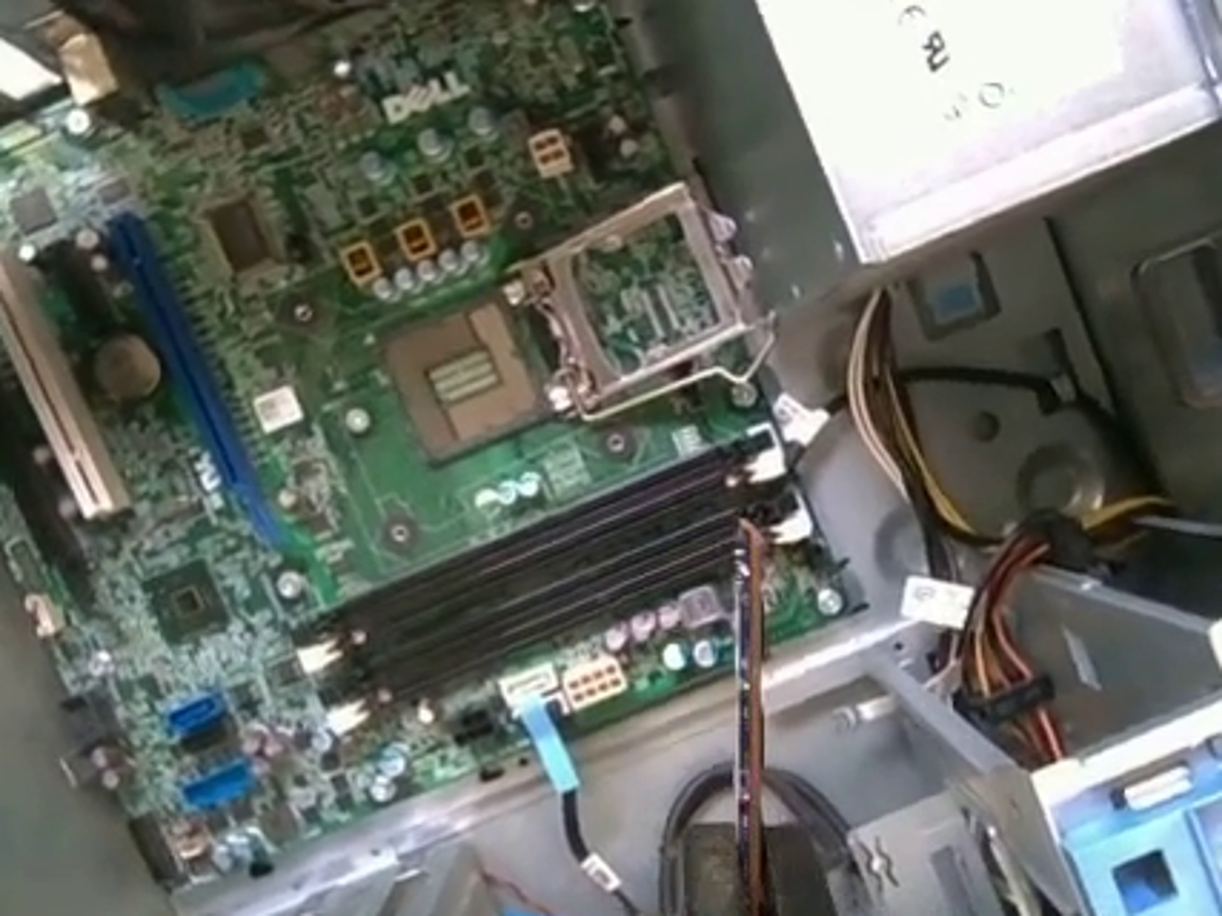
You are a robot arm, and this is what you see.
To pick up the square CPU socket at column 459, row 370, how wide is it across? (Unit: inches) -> Side to side, the width of the square CPU socket at column 459, row 370 is about 1.6 in.
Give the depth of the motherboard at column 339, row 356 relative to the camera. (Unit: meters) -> The estimated depth of the motherboard at column 339, row 356 from the camera is 0.356 m.
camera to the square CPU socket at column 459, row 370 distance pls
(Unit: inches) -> Relative to the camera, the square CPU socket at column 459, row 370 sits at a depth of 14.0 in.
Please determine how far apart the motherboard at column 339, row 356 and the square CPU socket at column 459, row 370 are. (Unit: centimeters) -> The 3D distance between the motherboard at column 339, row 356 and the square CPU socket at column 459, row 370 comes to 3.8 cm.
